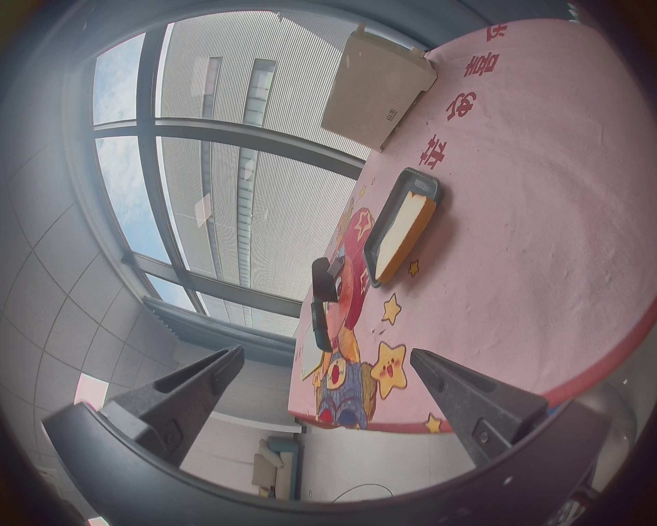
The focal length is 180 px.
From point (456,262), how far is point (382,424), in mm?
182 millimetres
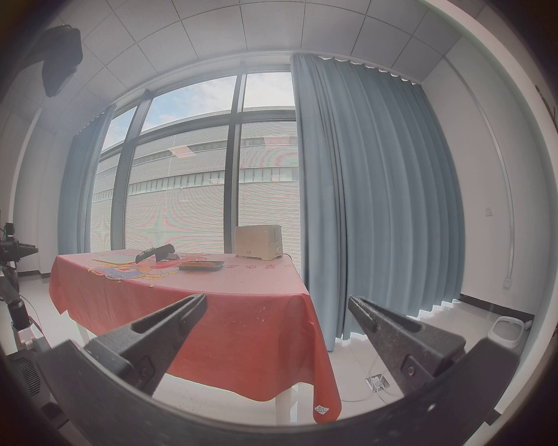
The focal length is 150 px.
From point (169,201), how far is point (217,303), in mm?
1317 millimetres
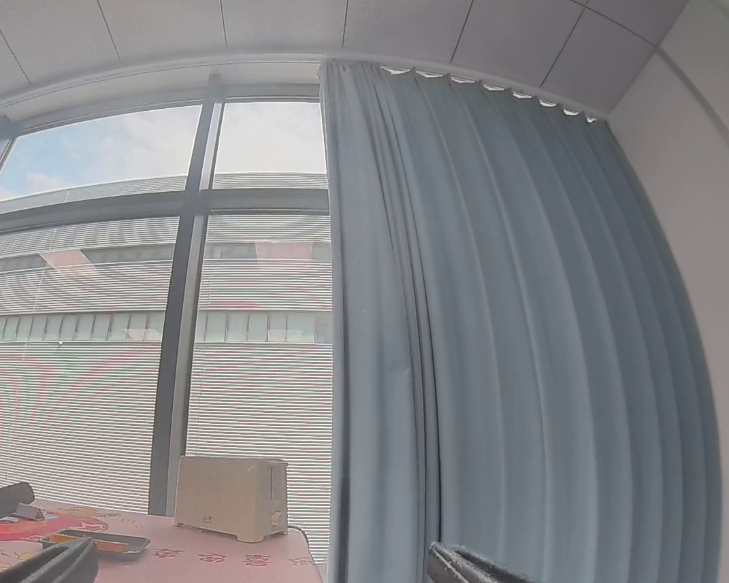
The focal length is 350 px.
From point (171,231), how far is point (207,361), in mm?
595 millimetres
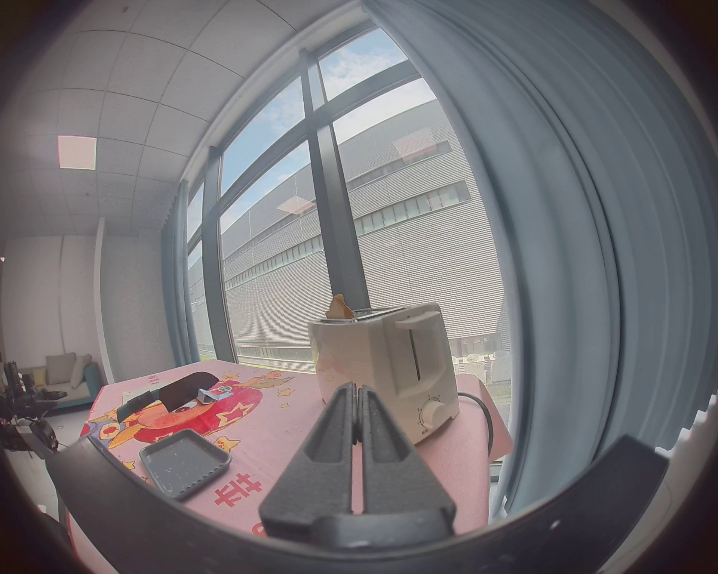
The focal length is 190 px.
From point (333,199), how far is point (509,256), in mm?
649 millimetres
